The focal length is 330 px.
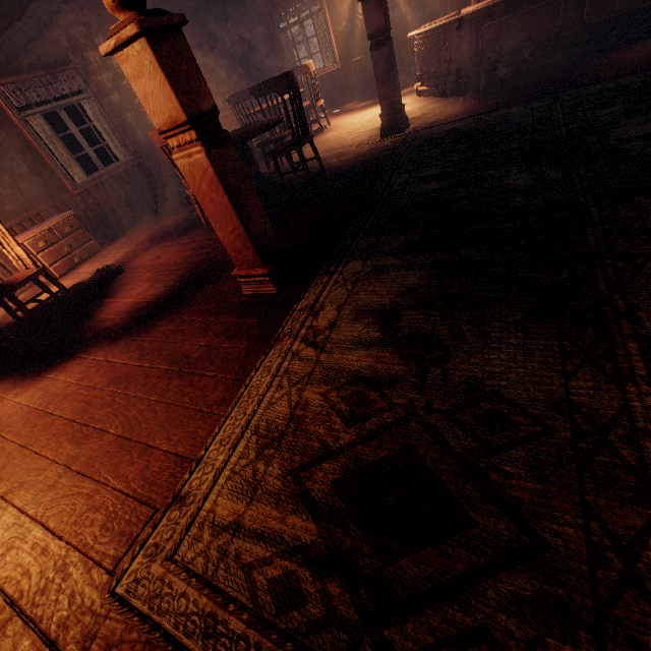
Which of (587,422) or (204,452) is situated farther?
(204,452)

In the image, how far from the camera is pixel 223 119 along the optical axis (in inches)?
337

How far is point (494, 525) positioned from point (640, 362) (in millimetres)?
844

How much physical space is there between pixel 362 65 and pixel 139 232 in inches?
281

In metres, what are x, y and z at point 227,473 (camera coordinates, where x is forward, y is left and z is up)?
(1.45, 0.44, -0.66)

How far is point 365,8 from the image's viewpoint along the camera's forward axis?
461cm

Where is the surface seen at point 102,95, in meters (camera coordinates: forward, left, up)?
(6.05, 4.15, 4.28)

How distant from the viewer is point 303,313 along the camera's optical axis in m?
2.16

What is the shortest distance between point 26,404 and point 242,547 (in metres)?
2.40

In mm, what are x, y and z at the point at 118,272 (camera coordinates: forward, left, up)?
(4273, 2718, 701)

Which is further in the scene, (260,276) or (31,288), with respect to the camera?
(31,288)

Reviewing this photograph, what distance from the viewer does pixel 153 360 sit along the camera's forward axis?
2391 millimetres

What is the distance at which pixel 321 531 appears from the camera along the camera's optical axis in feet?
3.78

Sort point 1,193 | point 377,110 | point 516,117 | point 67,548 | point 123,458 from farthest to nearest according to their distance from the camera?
1. point 377,110
2. point 1,193
3. point 516,117
4. point 123,458
5. point 67,548

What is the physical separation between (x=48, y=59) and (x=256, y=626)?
26.5ft

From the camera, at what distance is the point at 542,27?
492 centimetres

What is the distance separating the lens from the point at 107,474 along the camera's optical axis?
67.2 inches

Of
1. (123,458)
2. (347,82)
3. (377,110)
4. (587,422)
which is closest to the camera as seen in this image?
(587,422)

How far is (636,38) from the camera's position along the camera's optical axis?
15.1 feet

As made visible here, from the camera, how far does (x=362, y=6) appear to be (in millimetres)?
4602

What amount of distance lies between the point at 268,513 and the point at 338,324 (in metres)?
1.05

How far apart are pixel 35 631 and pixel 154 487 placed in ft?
1.88

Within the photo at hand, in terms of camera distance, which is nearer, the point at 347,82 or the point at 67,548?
the point at 67,548
